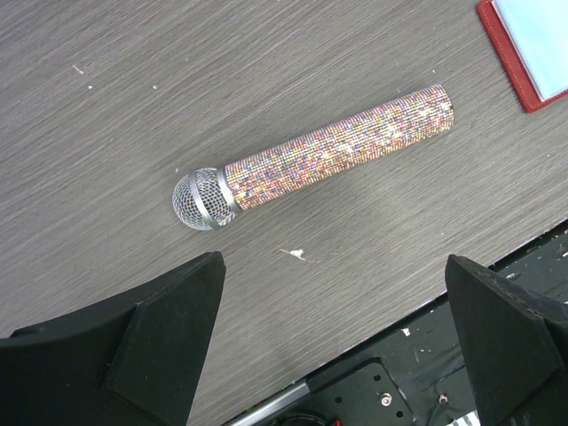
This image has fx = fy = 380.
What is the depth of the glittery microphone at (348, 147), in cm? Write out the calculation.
Actual span: about 22.7 cm
Endpoints: (174, 210), (453, 110)
Span in the image = sqrt((453 - 174)^2 + (210 - 110)^2) = 296 px
Distance = focal length * actual span / span in the image = 380 * 22.7 / 296 = 29.1 cm
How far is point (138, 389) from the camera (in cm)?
8.6
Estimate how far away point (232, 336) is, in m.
0.346
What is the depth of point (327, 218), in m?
0.338
